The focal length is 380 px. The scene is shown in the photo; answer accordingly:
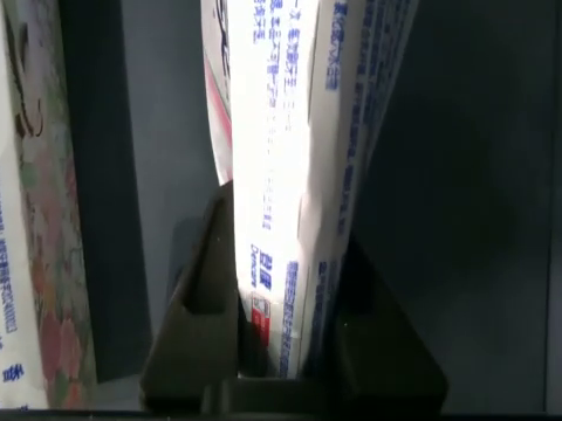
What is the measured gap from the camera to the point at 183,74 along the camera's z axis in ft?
0.490

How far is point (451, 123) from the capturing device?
0.199 m

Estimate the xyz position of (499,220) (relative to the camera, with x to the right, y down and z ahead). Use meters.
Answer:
(0.111, 0.005, 0.208)

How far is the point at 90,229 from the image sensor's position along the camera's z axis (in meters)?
0.144

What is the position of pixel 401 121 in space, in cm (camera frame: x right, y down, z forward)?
(5.9, -4.4, 19.6)

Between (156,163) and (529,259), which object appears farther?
(529,259)

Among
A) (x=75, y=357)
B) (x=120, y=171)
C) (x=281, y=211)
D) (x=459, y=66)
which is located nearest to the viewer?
(x=281, y=211)

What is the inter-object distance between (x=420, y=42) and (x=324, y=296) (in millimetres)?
169

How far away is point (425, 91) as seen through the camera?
0.647 feet

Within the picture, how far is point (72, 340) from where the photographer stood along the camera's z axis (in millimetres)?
113

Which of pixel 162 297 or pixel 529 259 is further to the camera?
pixel 529 259

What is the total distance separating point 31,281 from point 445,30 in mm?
205

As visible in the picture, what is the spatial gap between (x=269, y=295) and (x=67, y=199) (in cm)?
8.9

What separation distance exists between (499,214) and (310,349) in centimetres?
17.0

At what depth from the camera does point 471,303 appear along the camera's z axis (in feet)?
0.688

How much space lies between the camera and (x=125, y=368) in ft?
0.500

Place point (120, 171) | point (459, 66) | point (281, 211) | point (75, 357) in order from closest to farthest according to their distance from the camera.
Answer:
point (281, 211), point (75, 357), point (120, 171), point (459, 66)

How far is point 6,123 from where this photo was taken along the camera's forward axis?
0.080 m

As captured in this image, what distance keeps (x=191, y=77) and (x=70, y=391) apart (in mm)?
118

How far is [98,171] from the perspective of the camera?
5.63 inches

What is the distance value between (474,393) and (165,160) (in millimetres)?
201

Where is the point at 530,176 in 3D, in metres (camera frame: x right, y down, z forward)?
(0.126, -0.018, 0.208)

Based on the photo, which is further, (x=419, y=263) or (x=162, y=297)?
(x=419, y=263)
